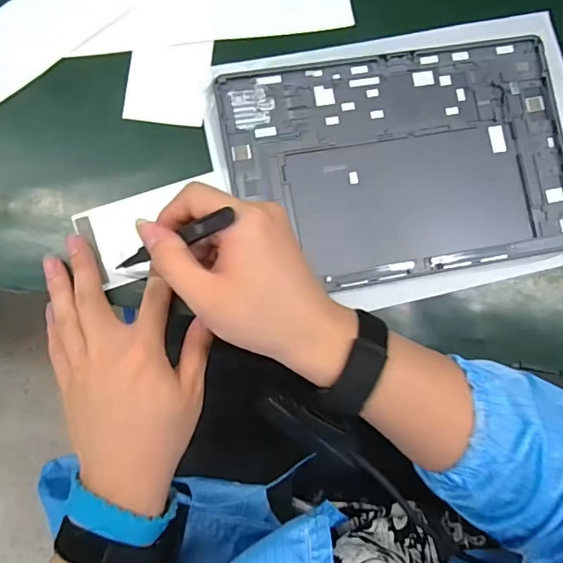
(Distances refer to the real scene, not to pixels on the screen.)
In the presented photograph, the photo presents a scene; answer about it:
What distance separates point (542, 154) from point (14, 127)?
0.390 meters

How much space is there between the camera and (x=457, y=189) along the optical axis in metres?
0.376

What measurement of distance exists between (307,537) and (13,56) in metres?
0.378

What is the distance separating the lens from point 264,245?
0.859 ft

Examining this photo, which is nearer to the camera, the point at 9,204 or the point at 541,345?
the point at 9,204

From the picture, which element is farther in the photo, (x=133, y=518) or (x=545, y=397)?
(x=545, y=397)

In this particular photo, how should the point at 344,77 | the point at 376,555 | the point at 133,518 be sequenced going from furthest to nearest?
the point at 344,77 > the point at 376,555 > the point at 133,518

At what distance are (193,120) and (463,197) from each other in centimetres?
21.0

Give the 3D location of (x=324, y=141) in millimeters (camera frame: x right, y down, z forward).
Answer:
(32, -104, 365)

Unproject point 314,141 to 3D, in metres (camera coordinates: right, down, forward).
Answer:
(0.024, -0.104, 0.364)

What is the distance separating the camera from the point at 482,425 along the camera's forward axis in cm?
29.3

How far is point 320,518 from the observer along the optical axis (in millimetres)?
315

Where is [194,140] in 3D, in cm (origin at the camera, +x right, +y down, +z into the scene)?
(-6.3, -10.3, 35.8)

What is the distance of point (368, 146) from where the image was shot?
0.368 meters

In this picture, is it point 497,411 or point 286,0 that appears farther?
point 286,0

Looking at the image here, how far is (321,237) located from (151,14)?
20.8 cm

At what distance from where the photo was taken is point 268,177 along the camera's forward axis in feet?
1.178

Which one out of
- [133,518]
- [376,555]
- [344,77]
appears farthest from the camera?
[344,77]

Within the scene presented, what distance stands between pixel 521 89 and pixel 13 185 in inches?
15.07

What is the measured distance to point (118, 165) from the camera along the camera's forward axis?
0.356m

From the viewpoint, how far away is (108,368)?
0.311 m

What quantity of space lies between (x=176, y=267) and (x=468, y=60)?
0.923ft

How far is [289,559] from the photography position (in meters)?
0.297
